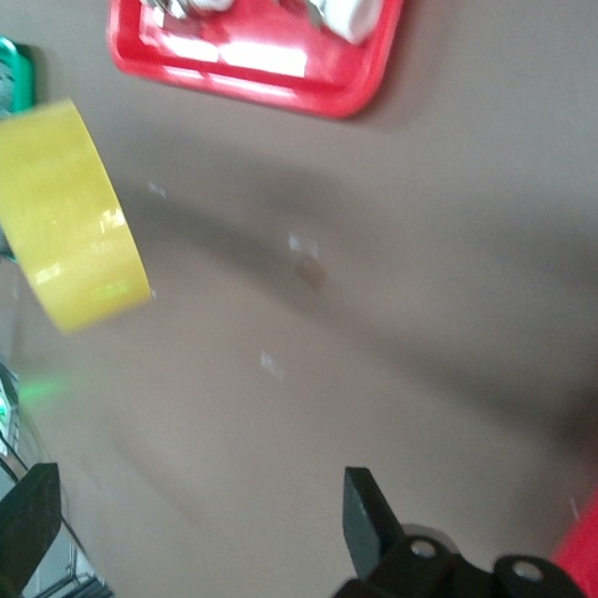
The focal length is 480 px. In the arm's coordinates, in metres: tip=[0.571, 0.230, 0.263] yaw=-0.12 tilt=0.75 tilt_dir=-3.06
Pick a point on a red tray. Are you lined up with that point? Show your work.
Red tray: at (258, 52)
Going straight down, the gripper lands at: (462, 311)
Offset right in the image: about -0.193 m
Offset up in the image: about 0.205 m
Image right, in the arm's axes = (cos(yaw), sin(yaw)) = (cos(-0.12), sin(-0.12)) = (0.993, -0.120)
Image up, in the arm's axes = (-sin(yaw), cos(yaw)) = (0.120, 0.993)
Move = offset right * image right + offset up * image up = -0.193 * (0.993, -0.120) + 0.205 * (0.120, 0.993) = (-0.167, 0.227) m
Target = tip + move = (0.571, 0.230) + (-0.167, 0.227) = (0.404, 0.457) m
Distance to move = sqrt((-0.167)^2 + 0.227^2) = 0.282 m
Lined up (within 0.02 m)? 0.282 >= 0.02, so no
